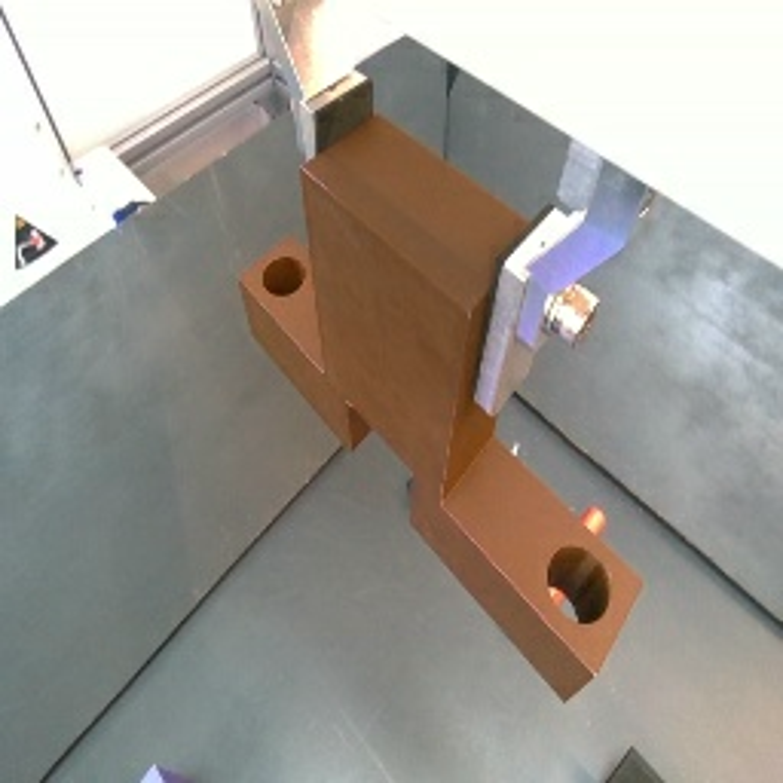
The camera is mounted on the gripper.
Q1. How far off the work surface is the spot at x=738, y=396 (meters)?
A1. 0.079

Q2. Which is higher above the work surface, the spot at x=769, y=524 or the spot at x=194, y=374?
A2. spot at x=194, y=374

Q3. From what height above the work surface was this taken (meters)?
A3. 0.370

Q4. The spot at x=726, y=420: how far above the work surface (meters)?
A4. 0.067

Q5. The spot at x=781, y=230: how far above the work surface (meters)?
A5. 0.332

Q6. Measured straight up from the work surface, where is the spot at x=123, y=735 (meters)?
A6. 0.000

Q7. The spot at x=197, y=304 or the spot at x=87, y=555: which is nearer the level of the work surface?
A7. spot at x=87, y=555

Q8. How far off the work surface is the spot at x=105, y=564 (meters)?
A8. 0.058

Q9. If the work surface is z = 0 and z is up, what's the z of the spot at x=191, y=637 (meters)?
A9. 0.000

